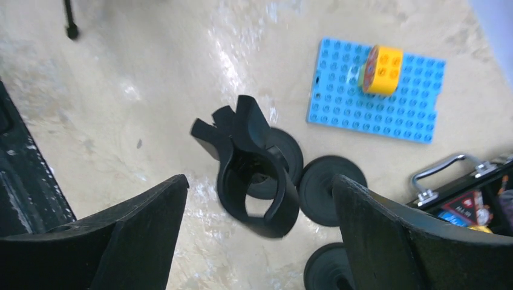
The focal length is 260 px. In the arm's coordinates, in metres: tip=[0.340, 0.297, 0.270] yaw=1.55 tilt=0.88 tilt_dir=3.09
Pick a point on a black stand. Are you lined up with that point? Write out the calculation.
Black stand: at (72, 29)
Going straight down, the gripper lands at: (253, 176)
Gap right in the picture ≈ -0.270 m
Gap up in the picture ≈ 0.218 m
Picture right, in the arm's axes = (cos(yaw), sin(yaw)) = (cos(1.55), sin(1.55)) = (0.021, 1.000)
Picture up, in the arm's axes = (-sin(yaw), cos(yaw)) = (-1.000, 0.021)
Move = gap right · picture right + gap up · picture up = -0.270 · (0.021, 1.000) + 0.218 · (-1.000, 0.021) = (-0.224, -0.265) m
Target = tip + move = (0.340, 0.297) + (-0.224, -0.265) = (0.116, 0.032) m
Distance to move = √((-0.224)² + (-0.265)²) = 0.347 m
Lined up (within 0.02 m)? 0.347 ≥ 0.02, so no
